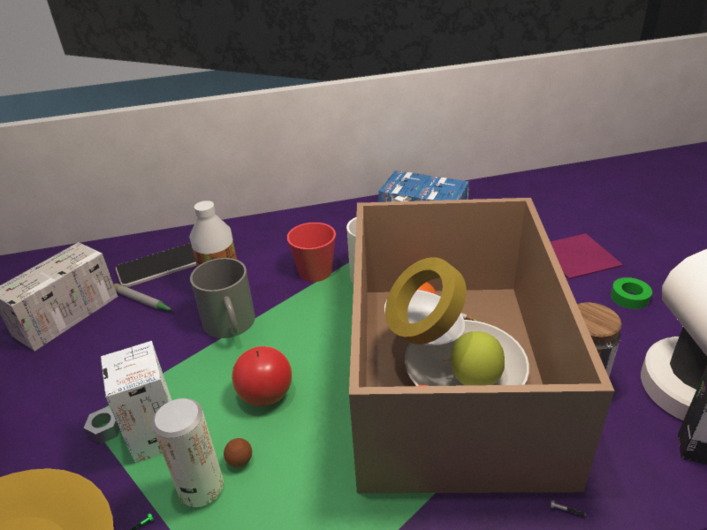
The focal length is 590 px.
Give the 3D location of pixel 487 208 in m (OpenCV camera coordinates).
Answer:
(0.201, -0.085, 0.888)

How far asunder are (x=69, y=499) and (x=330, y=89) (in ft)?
2.58

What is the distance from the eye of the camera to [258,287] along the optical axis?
102.1 cm

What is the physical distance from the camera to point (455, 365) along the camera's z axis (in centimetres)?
77.8

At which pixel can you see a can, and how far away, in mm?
(188, 451), 628 mm

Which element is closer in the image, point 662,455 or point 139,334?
point 662,455

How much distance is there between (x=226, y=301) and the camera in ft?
2.83

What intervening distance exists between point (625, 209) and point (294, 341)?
0.71m

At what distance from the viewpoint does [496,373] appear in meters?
0.76

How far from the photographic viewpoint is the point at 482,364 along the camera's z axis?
0.76 m

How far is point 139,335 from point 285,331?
232mm

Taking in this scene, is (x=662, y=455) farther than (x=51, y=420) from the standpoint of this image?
No

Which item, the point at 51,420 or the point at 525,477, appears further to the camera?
the point at 51,420

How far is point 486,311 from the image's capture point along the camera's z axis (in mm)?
936

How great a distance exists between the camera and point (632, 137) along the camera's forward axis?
133.2 centimetres

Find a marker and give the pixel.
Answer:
(140, 298)

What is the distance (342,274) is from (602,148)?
0.70m

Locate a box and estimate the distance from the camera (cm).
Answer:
(135, 396), 68.5 cm

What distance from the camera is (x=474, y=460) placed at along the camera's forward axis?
25.61 inches

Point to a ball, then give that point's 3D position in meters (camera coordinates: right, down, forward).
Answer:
(238, 452), at (-0.138, 0.225, 0.710)

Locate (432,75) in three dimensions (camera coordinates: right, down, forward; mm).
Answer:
(152, -364, 1140)
